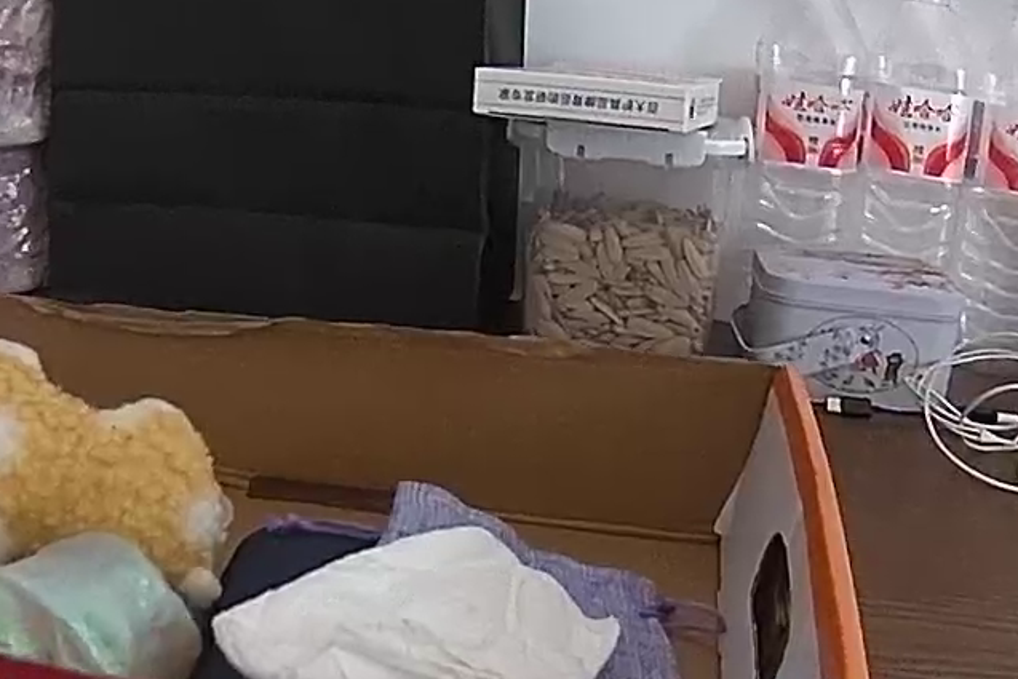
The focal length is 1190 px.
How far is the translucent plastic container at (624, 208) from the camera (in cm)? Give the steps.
Physical size ≈ 10.0 cm
Edge pixels: (526, 235), (724, 241)
Apparent size = √((724 - 526)² + (241 - 235)²) = 198 px
Distance from the camera = focal length × physical size / apparent size = 1190 × 10.0 / 198 = 60.1 cm
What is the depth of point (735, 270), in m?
0.622
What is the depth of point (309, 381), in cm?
43.2
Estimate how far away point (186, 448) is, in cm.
33.8
